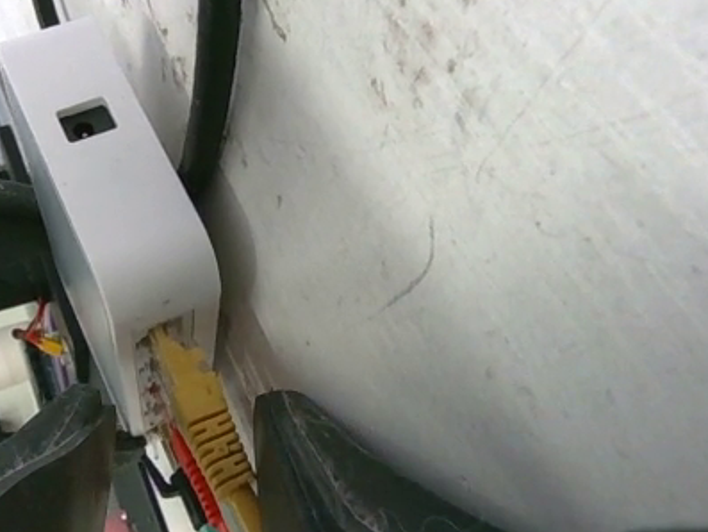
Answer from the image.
The distance from the camera to pixel (x=582, y=356) comes out to 3.0 inches.
Pixel (x=373, y=113) lies at roughly 3.8 inches from the camera.
Between pixel (x=345, y=218) and pixel (x=120, y=261), the one that comes first in depth is pixel (x=345, y=218).
The estimated distance from pixel (x=345, y=218) to pixel (x=232, y=47) is 1.4 inches.
The direct distance between pixel (x=582, y=356) and pixel (x=373, y=113) works out to 1.5 inches.
The distance from the camera to pixel (x=141, y=366) is 5.9 inches.
Pixel (x=592, y=506) lies at roughly 3.1 inches from the camera.
